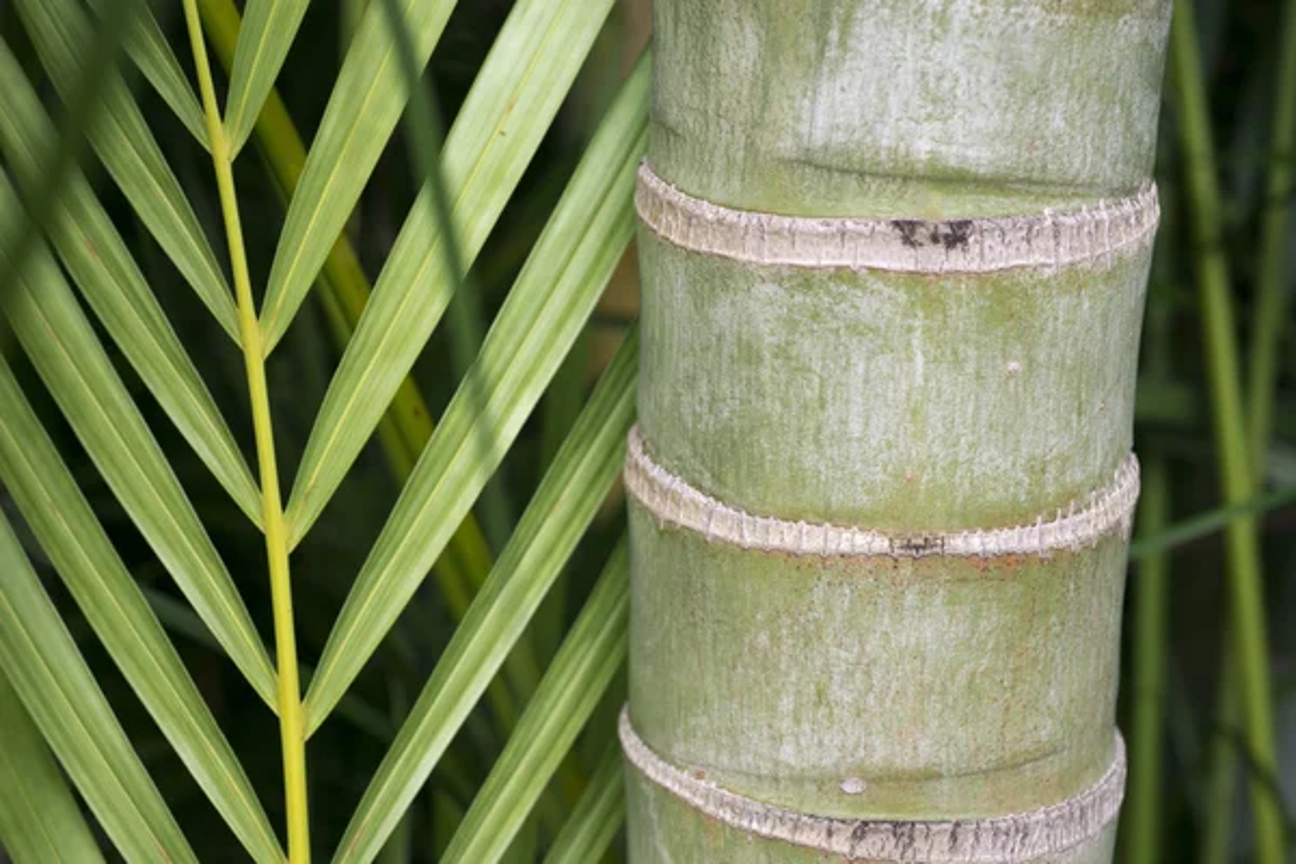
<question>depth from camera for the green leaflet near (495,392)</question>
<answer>23.3 in</answer>
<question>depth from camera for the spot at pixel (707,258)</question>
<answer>20.8 in</answer>
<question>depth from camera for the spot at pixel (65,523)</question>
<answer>23.1 in</answer>
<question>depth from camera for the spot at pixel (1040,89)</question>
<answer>19.7 in</answer>
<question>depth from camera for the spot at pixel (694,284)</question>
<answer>21.1 in</answer>
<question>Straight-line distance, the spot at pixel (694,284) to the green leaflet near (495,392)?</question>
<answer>3.1 in</answer>
